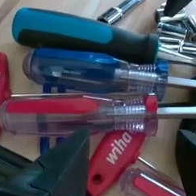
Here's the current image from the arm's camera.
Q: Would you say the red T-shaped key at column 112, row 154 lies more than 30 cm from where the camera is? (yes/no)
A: No.
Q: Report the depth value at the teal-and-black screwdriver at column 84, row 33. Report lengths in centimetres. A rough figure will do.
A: 20 cm.
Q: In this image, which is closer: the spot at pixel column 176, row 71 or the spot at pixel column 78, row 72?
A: The spot at pixel column 78, row 72.
